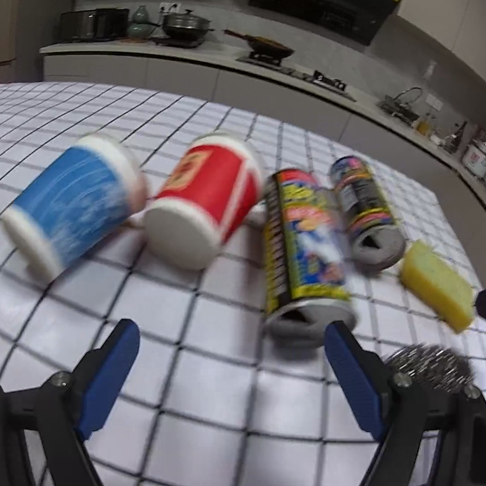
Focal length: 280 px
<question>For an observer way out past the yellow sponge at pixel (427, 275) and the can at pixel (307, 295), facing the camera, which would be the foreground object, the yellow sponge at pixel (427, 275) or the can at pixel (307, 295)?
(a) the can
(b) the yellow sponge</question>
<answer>b</answer>
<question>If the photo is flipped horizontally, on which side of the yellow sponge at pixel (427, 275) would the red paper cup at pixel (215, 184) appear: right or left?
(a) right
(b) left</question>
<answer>a</answer>
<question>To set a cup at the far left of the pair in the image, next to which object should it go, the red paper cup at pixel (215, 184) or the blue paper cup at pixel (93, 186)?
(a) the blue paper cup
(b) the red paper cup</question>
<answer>a</answer>
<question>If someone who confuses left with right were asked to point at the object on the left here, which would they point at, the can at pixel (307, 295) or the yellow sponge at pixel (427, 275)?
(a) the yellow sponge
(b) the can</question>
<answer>a</answer>
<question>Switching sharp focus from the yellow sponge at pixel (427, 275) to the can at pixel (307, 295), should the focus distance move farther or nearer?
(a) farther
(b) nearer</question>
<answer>b</answer>
